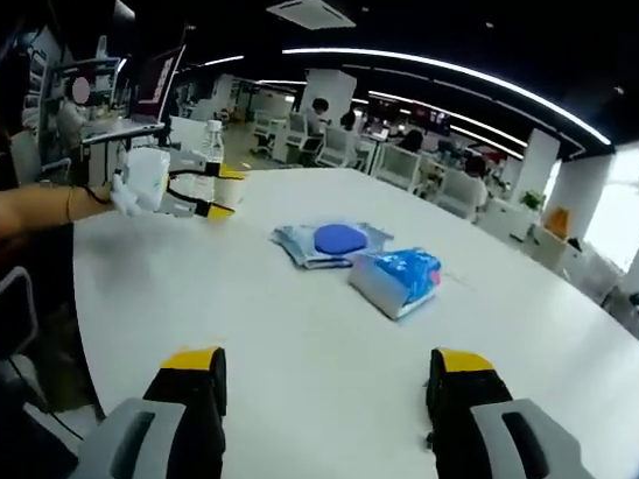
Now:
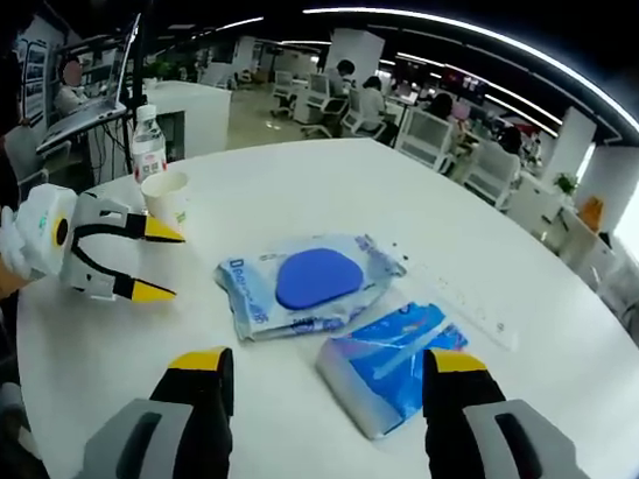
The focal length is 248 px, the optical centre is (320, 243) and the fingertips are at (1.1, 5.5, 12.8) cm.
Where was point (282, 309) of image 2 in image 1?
[322, 251]
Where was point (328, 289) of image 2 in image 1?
[349, 244]
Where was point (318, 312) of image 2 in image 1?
[345, 256]
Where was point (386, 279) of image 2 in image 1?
[382, 241]
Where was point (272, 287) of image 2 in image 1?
[312, 242]
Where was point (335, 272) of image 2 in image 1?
[350, 236]
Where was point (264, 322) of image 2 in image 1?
[312, 256]
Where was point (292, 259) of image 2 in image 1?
[321, 228]
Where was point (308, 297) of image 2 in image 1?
[337, 247]
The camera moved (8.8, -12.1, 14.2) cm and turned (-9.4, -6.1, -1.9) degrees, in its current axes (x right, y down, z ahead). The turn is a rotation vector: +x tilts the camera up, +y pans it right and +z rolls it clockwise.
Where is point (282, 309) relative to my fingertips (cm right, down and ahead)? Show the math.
Match in image 1: (322, 251)
Lens distortion: small
With the camera's turn undone = (322, 251) rotated by (9.4, 6.1, 1.9) degrees = (349, 211)
Parallax in y = 211 - 309 = -98 px
Pixels from centre = 211 - 243 = -32 px
Depth = (focal length * move down - pixels from centre * move ahead) / parallax = (248 * (-12.1) - (-32) * 14.2) / (-98) = (-3000.8 - (-454.4)) / (-98) = -2546.4 / (-98) = 26.0 cm
Right of the camera ≈ -4.1 cm
Down from the camera ≈ 7.2 cm
From the fingertips = (right, down, depth) - fingertips = (-4.1, 7.2, 26.0) - (1.1, 5.5, 12.8) = (-5.2, 1.7, 13.2) cm
Between the fingers? no
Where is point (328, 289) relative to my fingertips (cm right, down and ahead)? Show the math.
Match in image 1: (349, 244)
Lens distortion: small
With the camera's turn undone = (349, 244) rotated by (9.4, 6.1, 1.9) degrees = (377, 204)
Parallax in y = 204 - 289 = -85 px
Pixels from centre = 204 - 243 = -39 px
Depth = (focal length * move down - pixels from centre * move ahead) / parallax = (248 * (-12.1) - (-39) * 14.2) / (-85) = (-3000.8 - (-553.8)) / (-85) = -2447 / (-85) = 28.8 cm
Right of the camera = (x - centre x) * depth / focal length = (328 - 320) * 28.8 / 248 = 0.9 cm
Down from the camera = (y - centre y) * depth / focal length = (289 - 243) * 28.8 / 248 = 5.3 cm
From the fingertips = (right, down, depth) - fingertips = (0.9, 5.3, 28.8) - (1.1, 5.5, 12.8) = (-0.2, -0.2, 16.0) cm
Between the fingers? no
